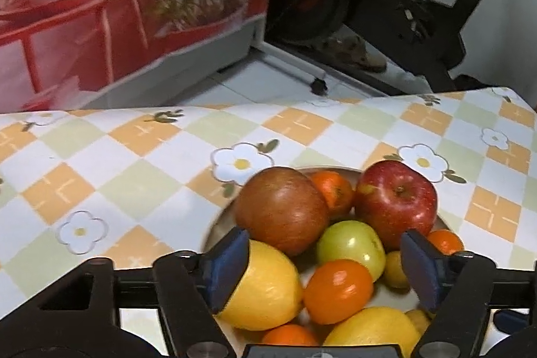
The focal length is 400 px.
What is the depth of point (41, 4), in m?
0.576
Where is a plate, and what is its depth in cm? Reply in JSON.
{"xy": [388, 297], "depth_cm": 27.1}
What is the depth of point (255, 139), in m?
0.383
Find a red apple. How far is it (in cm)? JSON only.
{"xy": [394, 199], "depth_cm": 27.2}
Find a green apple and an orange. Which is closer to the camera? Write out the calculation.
Green apple: pixel (350, 239), depth ≈ 25.1 cm
Orange: pixel (338, 289), depth ≈ 21.1 cm
Depths: 21.1 < 25.1
Closer to the camera: orange
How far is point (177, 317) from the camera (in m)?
0.071
